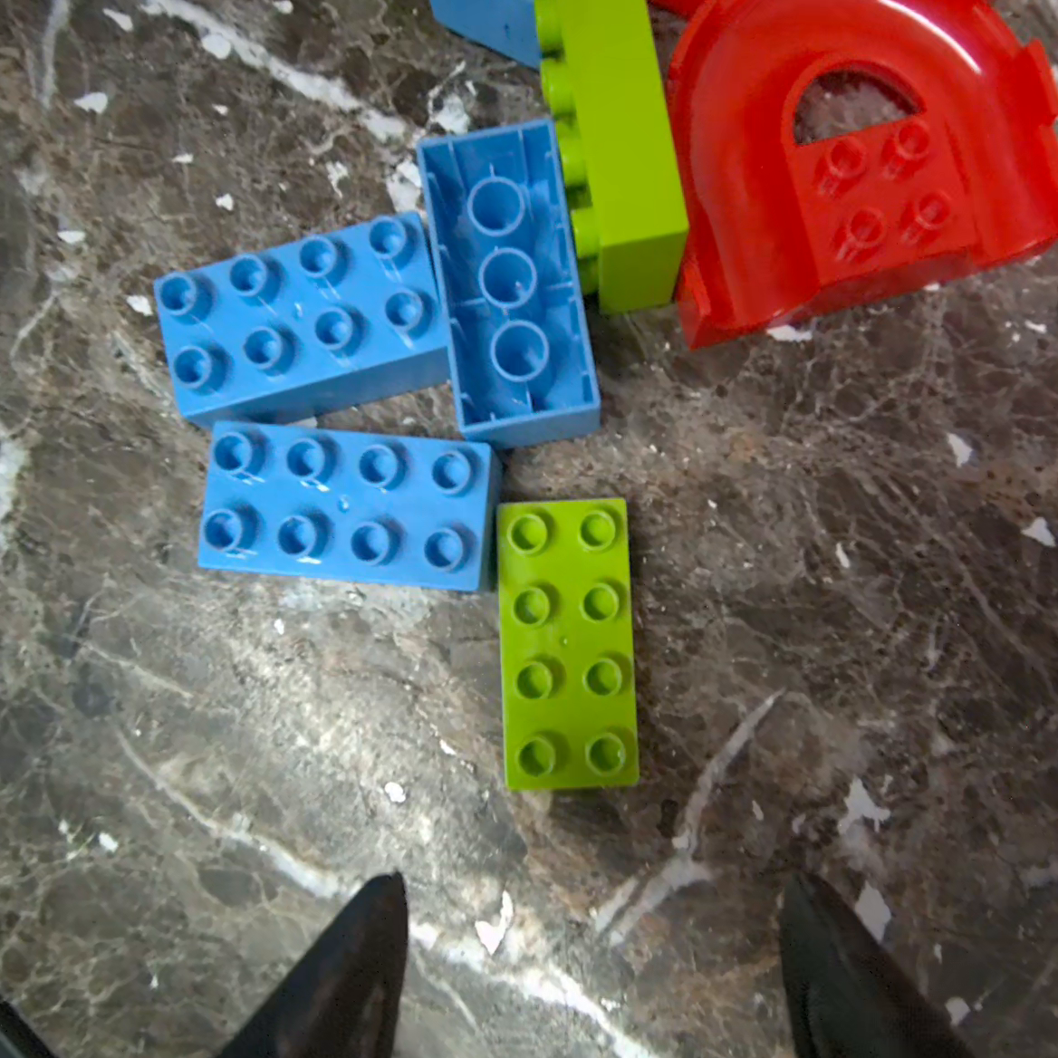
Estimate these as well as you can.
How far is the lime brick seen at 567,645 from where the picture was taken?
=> 145 mm
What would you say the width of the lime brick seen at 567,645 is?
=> 31 mm
